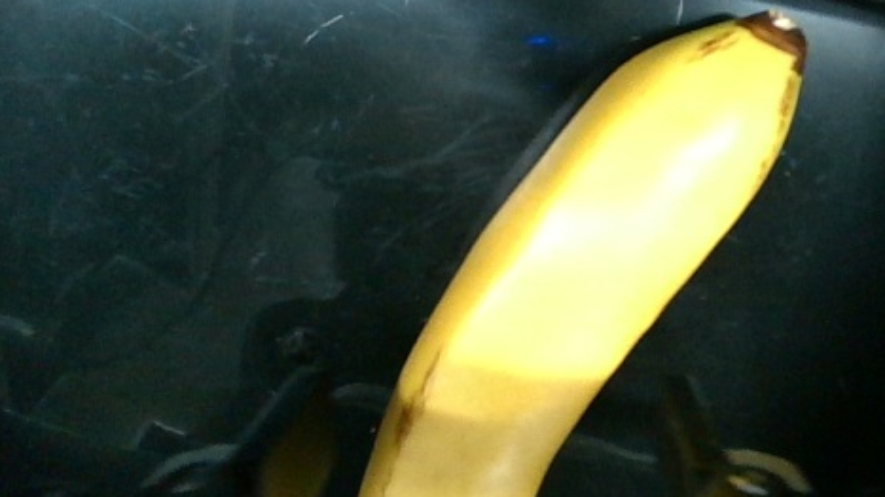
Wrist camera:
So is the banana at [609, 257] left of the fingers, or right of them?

Right

